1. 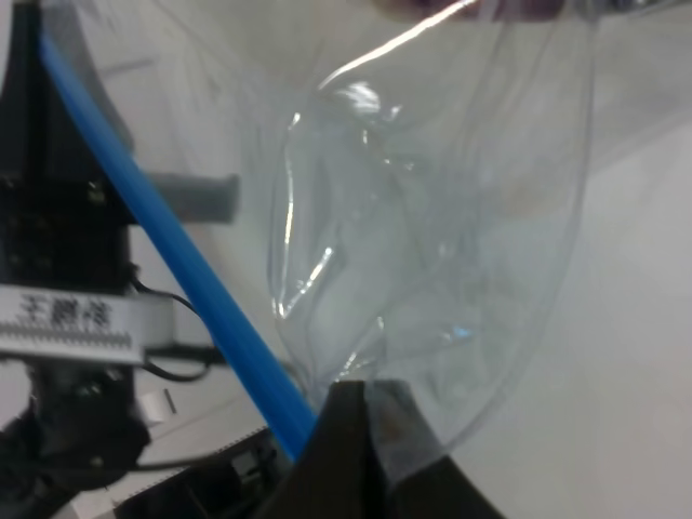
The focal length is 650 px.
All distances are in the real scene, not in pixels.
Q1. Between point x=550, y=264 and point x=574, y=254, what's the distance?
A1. 1.2 centimeters.

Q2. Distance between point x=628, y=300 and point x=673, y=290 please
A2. 1.7 centimeters.

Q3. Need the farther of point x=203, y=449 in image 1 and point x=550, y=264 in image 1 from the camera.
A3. Point x=203, y=449 in image 1.

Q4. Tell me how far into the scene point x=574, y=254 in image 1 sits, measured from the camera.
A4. 21.9 centimeters.

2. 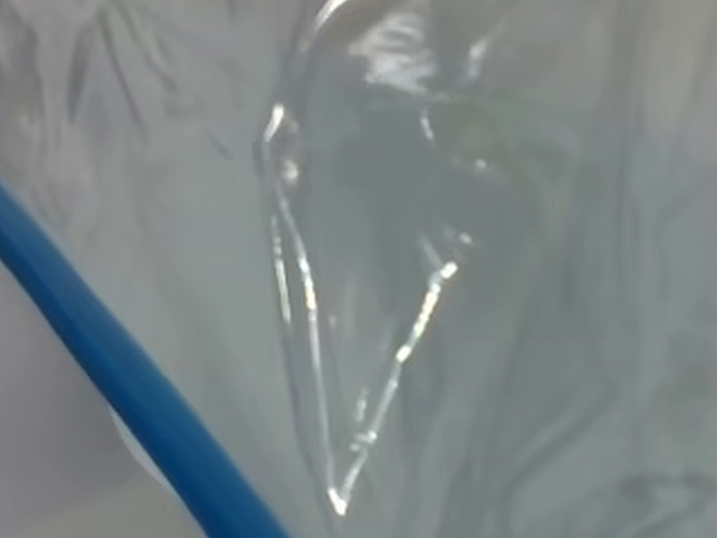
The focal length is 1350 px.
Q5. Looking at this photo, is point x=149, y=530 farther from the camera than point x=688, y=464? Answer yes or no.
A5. Yes.

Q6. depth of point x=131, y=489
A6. 102.0 centimeters.

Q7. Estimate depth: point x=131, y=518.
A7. 103.9 centimeters.

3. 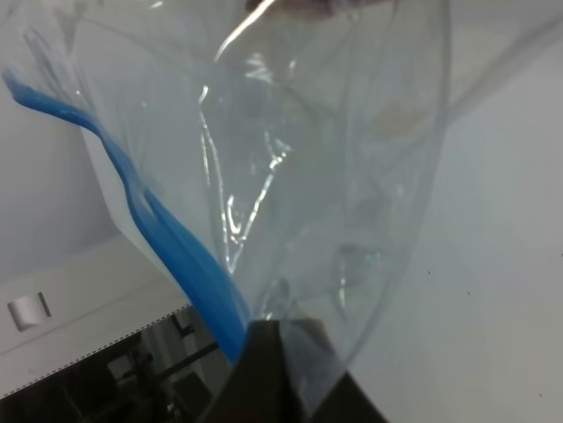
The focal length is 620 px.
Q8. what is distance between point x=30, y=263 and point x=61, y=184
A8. 16.2 centimeters.

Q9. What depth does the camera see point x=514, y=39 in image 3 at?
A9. 17.7 centimeters.

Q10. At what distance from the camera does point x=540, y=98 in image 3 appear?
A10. 17.7 centimeters.

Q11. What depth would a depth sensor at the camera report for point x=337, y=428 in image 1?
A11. 9.7 centimeters.

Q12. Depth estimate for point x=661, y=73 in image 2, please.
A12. 22.9 centimeters.

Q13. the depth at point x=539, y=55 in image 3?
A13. 17.3 centimeters.

